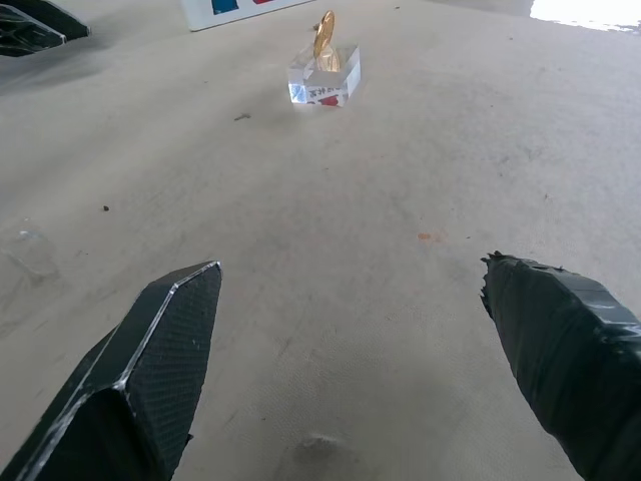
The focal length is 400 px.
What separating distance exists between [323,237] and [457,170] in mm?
67

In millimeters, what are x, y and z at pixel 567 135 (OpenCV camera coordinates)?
(113, -46, 173)

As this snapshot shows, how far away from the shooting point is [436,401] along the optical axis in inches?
4.06

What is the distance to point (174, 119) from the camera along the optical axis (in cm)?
22.1

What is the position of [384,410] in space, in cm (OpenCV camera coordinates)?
(1.9, 4.5, 10.4)

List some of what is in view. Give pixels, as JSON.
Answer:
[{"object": "coin", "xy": [325, 37]}]

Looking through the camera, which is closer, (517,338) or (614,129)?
(517,338)

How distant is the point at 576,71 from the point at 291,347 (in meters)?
0.21

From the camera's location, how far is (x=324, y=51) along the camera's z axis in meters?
0.23

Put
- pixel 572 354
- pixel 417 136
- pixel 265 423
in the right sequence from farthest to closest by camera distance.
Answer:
1. pixel 417 136
2. pixel 265 423
3. pixel 572 354

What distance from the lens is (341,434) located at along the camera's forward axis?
102mm

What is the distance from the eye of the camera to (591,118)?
17.8 centimetres

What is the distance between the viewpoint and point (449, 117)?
0.630ft

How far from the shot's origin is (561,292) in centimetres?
7.2

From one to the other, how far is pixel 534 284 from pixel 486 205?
0.256ft

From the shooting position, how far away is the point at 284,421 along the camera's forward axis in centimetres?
10.6

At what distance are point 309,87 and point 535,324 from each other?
0.570ft

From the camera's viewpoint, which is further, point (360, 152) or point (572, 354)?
point (360, 152)
